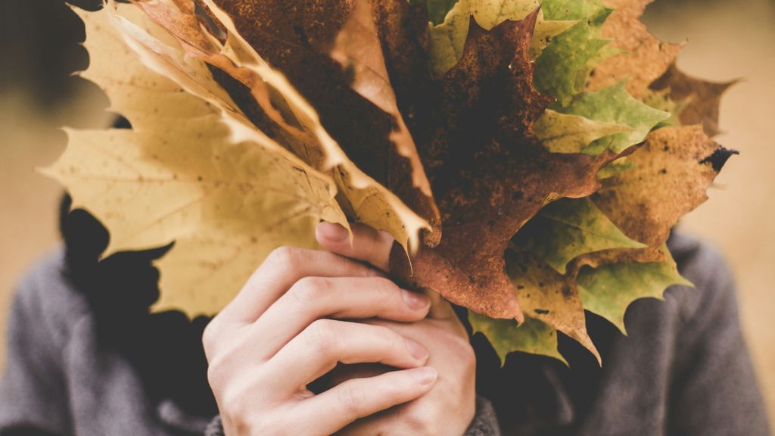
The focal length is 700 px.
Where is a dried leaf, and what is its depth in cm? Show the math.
Pixel: (489, 170)
Endpoints: (471, 308), (512, 22)
Span in pixels = sqrt((512 - 471)^2 + (308 - 22)^2) = 289 px
Real span ≈ 12.5 cm
Depth = focal length * real span / span in pixels = 700 * 12.5 / 289 = 30.3 cm
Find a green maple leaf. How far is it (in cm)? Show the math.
Pixel: (571, 234)
Endpoints: (515, 237), (643, 244)
Span in pixels = sqrt((643 - 515)^2 + (244 - 237)^2) = 128 px
Real span ≈ 6.0 cm
Depth = focal length * real span / span in pixels = 700 * 6.0 / 128 = 32.8 cm
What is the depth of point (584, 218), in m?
0.32
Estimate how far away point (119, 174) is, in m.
0.35
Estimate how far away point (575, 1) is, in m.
0.30
